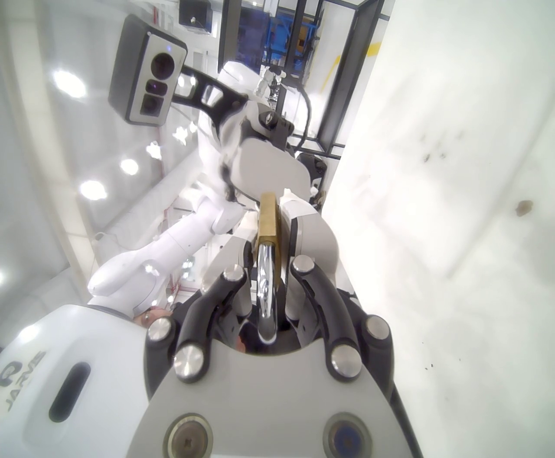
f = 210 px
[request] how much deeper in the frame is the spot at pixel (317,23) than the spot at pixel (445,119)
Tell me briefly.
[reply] The gap is 3342mm.
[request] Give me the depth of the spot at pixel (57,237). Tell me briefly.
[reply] That's 3171mm.
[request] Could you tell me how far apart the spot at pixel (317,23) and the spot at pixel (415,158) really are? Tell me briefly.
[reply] roughly 4812mm
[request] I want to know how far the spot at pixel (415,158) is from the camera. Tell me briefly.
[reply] It's 283mm away.
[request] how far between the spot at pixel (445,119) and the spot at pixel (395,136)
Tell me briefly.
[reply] Just about 97mm.
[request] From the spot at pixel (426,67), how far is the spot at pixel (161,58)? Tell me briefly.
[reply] Around 348mm.
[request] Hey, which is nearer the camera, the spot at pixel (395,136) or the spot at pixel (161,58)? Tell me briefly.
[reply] The spot at pixel (161,58), by the look of it.
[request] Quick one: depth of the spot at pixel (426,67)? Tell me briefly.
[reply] I'd say 281mm.
